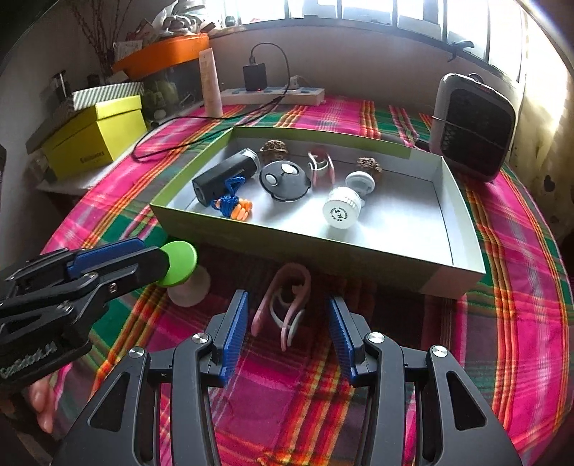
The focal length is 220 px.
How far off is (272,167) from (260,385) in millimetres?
162

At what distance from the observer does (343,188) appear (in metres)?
0.155

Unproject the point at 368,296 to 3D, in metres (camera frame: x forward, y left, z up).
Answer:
(0.130, -0.053, -0.036)

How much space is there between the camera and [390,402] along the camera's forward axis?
4.5 cm

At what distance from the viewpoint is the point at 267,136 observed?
9.03 inches

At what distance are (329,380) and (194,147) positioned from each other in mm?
319

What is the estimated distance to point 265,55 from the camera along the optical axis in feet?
1.427

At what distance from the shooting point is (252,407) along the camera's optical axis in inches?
3.62

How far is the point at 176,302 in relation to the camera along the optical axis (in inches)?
5.25

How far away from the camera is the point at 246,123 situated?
32.5 centimetres

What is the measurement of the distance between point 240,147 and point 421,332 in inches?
10.22

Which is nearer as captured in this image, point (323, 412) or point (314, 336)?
point (323, 412)

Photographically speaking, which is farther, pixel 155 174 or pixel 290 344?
pixel 155 174

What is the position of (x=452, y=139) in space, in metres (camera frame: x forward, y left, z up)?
(0.195, -0.208, 0.125)

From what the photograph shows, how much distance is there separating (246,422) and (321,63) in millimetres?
651

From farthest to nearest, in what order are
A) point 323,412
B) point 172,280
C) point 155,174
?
1. point 155,174
2. point 172,280
3. point 323,412

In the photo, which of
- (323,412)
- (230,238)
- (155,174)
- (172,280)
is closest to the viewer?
(323,412)

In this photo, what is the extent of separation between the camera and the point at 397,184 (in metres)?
0.198

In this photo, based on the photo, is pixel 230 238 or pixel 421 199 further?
pixel 421 199

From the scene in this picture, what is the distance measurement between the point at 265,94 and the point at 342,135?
0.286 m

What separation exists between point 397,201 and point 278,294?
0.457ft

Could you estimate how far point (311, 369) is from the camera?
10.5 cm

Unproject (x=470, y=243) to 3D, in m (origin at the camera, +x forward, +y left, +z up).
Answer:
(0.114, -0.130, -0.002)
